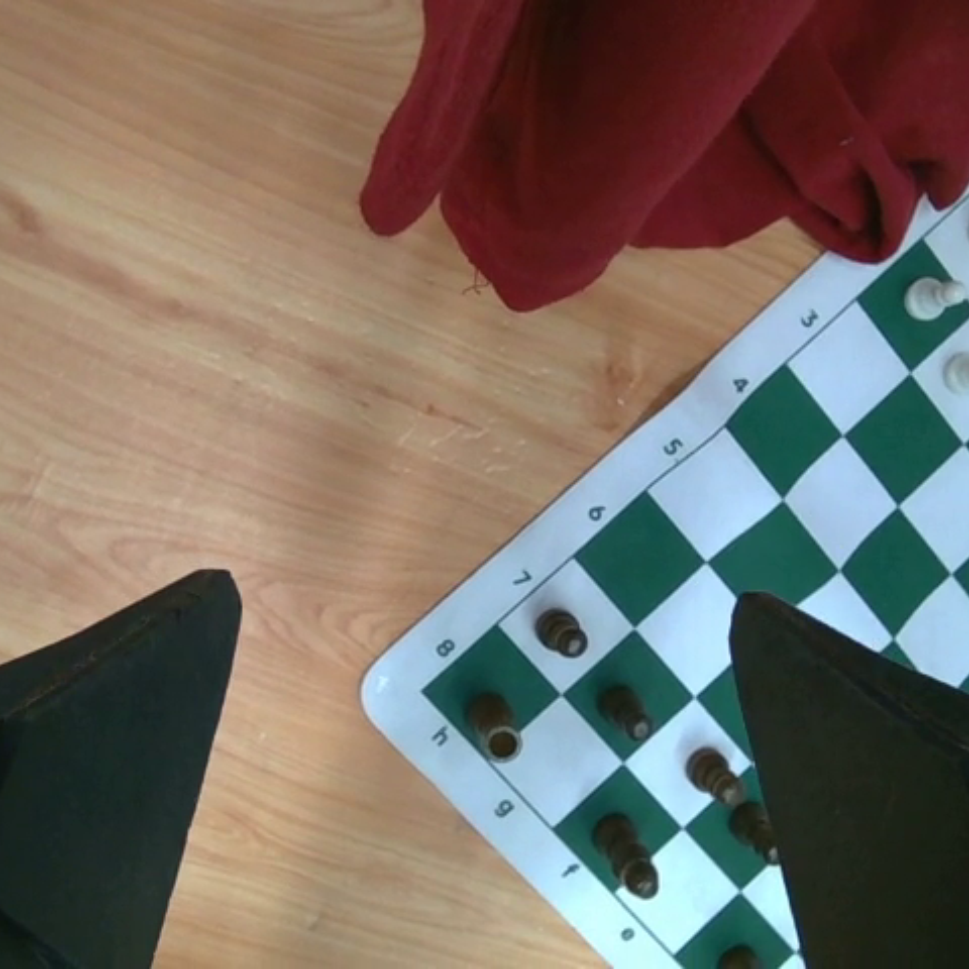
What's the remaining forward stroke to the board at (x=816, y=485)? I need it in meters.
0.138 meters.

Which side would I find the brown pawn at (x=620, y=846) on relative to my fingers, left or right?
From what I can see, right.

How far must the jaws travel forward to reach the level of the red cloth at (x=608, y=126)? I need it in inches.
Close to 2.3 inches.

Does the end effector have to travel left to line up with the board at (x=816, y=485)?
No

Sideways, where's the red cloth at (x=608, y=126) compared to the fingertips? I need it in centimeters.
My estimate is 2.0 centimeters right.

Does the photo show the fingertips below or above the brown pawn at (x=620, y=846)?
In the photo, the fingertips are above the brown pawn at (x=620, y=846).

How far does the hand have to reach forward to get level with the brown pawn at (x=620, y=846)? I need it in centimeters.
Still 2.4 centimeters.

